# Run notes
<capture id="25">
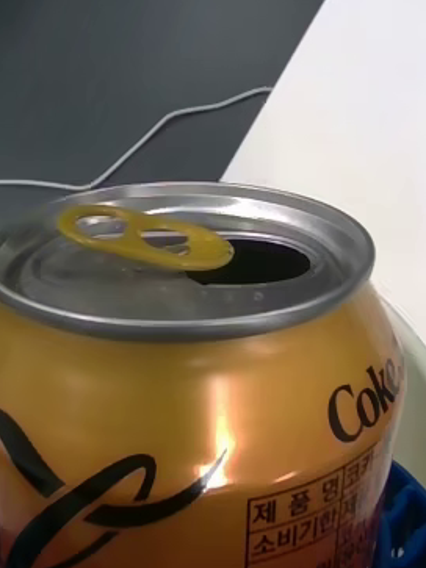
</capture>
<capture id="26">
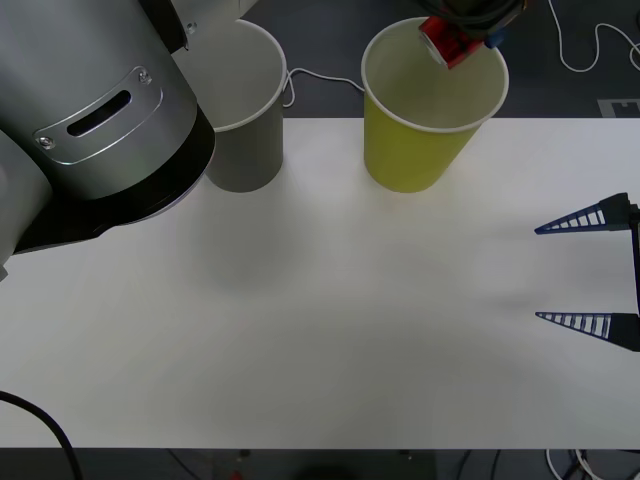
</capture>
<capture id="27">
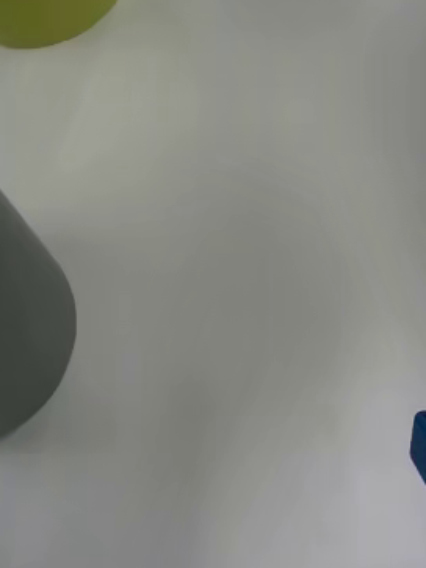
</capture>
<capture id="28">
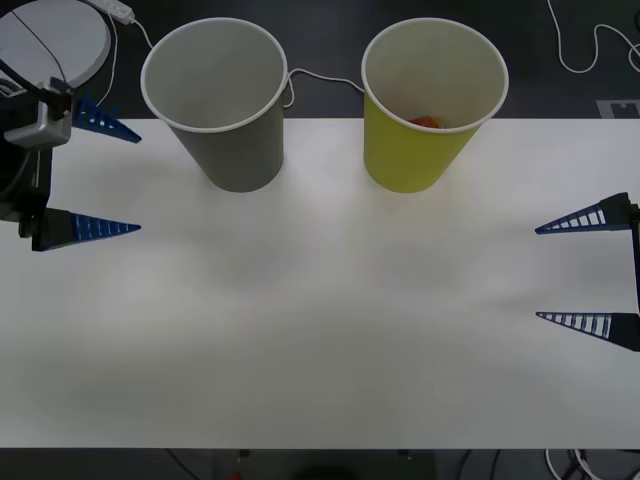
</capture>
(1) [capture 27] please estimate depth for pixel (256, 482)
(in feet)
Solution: Approximately 1.3 feet
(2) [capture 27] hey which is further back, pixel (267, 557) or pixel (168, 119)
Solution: Pixel (168, 119)
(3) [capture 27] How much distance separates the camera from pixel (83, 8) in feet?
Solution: Approximately 1.6 feet
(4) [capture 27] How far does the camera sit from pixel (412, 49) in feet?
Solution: Approximately 1.5 feet
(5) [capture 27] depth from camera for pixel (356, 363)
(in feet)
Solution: Approximately 1.3 feet
